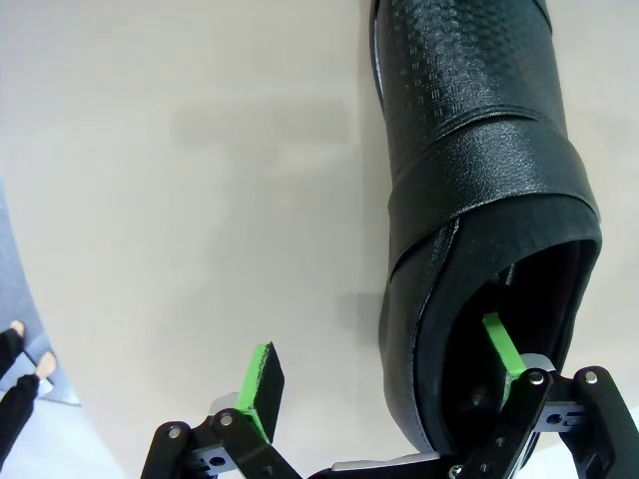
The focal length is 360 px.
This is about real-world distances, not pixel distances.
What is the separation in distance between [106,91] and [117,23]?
35 mm

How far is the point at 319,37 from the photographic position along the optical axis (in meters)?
0.14

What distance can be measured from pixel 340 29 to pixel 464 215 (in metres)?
0.11

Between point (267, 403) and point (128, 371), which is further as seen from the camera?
point (128, 371)

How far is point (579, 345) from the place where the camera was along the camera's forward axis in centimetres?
22.3

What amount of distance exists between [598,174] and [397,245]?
0.17 metres

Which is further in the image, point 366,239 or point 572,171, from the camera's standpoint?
point 366,239

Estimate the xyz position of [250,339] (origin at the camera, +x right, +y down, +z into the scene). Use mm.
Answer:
(-40, 52, 194)

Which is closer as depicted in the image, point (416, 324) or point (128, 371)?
point (416, 324)

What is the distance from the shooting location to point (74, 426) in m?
1.41

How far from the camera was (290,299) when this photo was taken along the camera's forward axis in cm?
18.7

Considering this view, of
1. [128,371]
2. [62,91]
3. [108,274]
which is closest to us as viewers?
[62,91]

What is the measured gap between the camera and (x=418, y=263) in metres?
0.10

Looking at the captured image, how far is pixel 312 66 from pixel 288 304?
119mm

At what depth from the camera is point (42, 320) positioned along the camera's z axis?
184 mm

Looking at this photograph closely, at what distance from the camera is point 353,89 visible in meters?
0.15

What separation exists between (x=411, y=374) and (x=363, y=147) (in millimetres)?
103

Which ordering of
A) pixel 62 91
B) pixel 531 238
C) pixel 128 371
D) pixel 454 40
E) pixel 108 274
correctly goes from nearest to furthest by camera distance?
pixel 531 238 → pixel 454 40 → pixel 62 91 → pixel 108 274 → pixel 128 371

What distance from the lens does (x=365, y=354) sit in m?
0.20

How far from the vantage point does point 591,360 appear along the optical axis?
0.23 metres

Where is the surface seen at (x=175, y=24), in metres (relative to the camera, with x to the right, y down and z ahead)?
(-0.068, -0.102, 0.136)

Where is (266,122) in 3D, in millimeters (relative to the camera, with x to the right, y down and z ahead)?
(-25, -56, 156)

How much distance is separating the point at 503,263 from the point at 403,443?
0.21 meters
